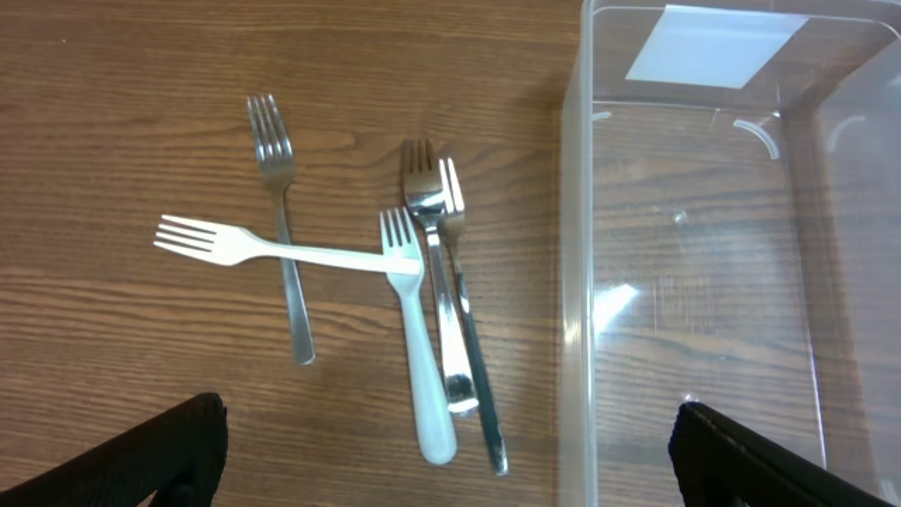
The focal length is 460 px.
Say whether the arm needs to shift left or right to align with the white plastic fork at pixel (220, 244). left
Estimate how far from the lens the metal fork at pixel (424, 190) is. approximately 30.8 cm
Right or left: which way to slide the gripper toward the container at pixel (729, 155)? right
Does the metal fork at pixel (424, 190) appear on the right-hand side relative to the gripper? no
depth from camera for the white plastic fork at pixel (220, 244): approximately 30.5 cm
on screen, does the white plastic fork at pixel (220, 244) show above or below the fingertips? above
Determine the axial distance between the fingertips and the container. approximately 25.3 cm
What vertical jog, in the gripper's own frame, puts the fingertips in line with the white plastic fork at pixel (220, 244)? down 5.6 cm
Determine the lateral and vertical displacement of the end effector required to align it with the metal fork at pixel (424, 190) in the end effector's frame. left 1.8 cm / down 2.4 cm
